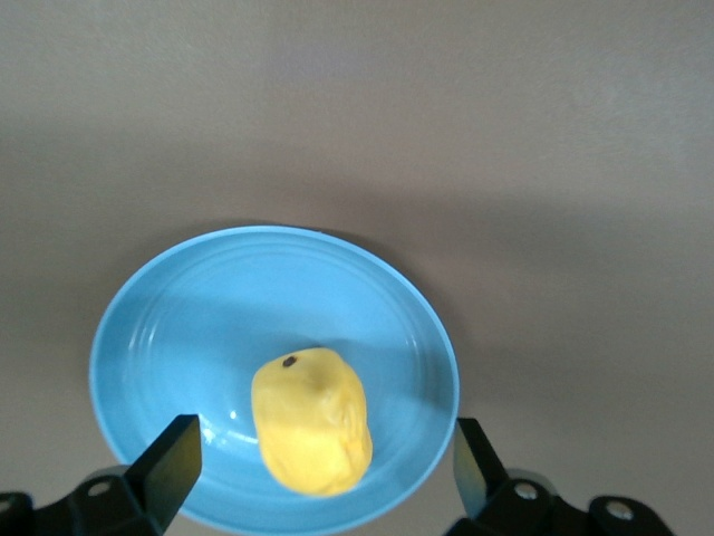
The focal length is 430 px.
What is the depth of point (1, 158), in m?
0.216
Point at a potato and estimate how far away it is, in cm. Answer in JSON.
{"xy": [312, 423], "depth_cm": 20.9}
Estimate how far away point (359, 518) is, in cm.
26.3
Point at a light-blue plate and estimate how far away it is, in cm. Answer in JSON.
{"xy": [145, 323], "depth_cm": 23.2}
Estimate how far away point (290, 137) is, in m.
0.214
